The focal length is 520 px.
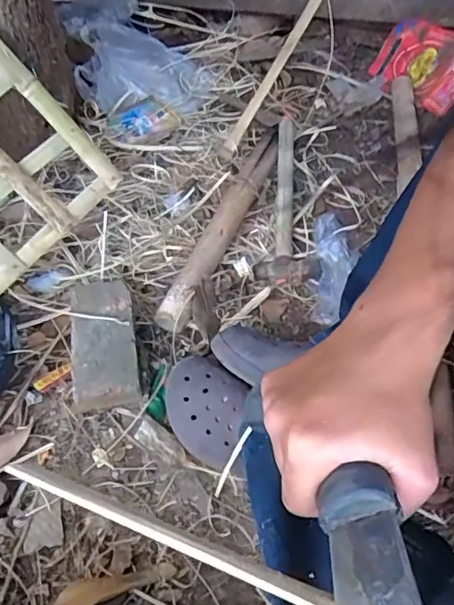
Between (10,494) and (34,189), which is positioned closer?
(10,494)

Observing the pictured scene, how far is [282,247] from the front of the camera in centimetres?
81.0

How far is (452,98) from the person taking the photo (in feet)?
3.277

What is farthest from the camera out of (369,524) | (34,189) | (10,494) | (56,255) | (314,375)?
(56,255)

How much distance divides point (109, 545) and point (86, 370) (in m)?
0.204

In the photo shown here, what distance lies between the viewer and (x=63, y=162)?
911 millimetres

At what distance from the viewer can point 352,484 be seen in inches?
9.73

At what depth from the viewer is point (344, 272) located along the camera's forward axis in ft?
2.546

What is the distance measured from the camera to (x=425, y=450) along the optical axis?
0.264 metres

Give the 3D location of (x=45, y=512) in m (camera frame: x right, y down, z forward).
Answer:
(-0.212, 0.245, 0.590)

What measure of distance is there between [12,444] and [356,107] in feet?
2.822

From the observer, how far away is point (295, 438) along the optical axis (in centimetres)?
25.8

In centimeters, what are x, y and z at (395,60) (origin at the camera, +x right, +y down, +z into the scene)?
(33.0, -47.8, 104.5)

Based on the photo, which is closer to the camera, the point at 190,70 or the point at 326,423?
the point at 326,423

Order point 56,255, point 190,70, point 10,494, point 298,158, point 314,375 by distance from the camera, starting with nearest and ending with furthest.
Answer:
1. point 314,375
2. point 10,494
3. point 56,255
4. point 298,158
5. point 190,70

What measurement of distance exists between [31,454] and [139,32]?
0.895 m

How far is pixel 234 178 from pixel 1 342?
0.451 m

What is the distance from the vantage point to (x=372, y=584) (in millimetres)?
219

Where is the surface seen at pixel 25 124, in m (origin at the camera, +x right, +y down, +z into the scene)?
(-0.344, -0.303, 0.860)

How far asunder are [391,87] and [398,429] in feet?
3.163

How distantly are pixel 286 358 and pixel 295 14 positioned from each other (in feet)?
2.907

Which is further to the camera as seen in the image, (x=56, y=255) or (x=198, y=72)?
(x=198, y=72)

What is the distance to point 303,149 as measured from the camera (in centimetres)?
95.8
